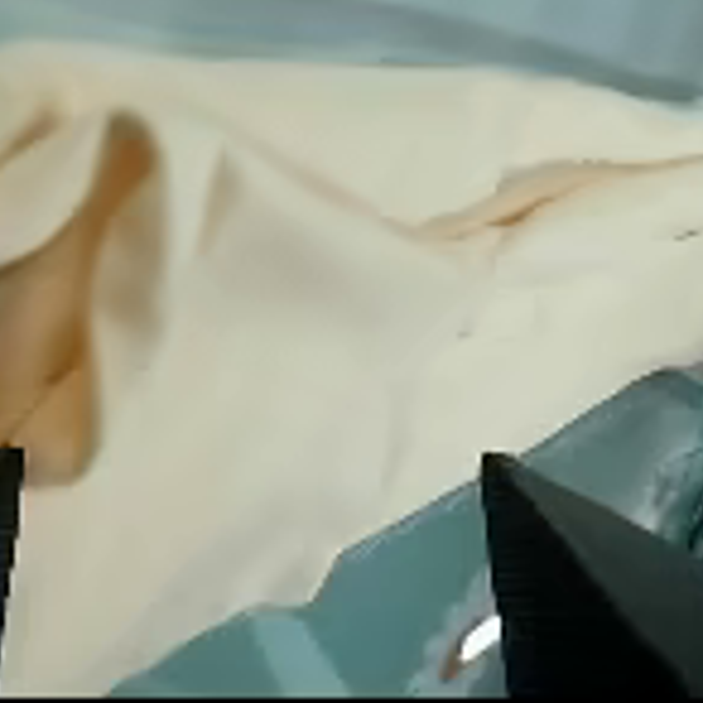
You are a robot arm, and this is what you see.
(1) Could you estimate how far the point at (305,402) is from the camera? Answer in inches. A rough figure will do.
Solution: It's about 13 inches away.
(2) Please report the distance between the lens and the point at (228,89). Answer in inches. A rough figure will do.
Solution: 9 inches from the camera.
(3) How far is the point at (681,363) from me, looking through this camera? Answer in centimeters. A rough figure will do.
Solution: Maybe 69 centimeters.
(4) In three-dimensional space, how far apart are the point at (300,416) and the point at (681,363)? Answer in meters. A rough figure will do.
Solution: I'd say 0.42 meters.
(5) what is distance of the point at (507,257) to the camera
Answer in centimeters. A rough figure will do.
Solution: Somewhere near 39 centimeters.
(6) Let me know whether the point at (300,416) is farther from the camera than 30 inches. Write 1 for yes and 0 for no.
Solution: 0
